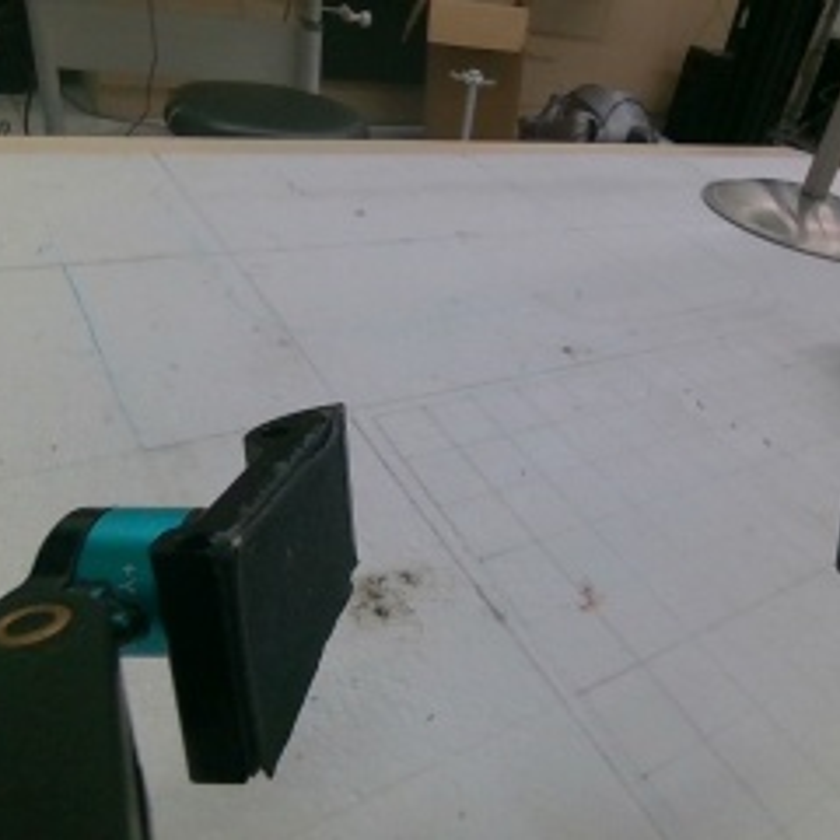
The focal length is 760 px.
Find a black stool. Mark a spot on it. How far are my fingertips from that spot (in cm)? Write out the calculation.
Where the fingertips would meet: pixel (590, 470), depth ≈ 11.4 cm
Black stool: pixel (218, 110), depth ≈ 117.0 cm
Ahead = object depth - fingertip depth = 117.0 - 11.4 = 105.6 cm
Right of the fingertips ≈ -48.4 cm
Down from the fingertips ≈ -48.7 cm
Straight-line distance = sqrt(ahead^2 + right^2 + down^2) = sqrt(105.6^2 + (-48.4)^2 + (-48.7)^2) = 126.0 cm
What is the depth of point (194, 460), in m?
0.224
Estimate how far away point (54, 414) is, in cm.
22.8
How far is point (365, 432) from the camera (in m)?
0.251
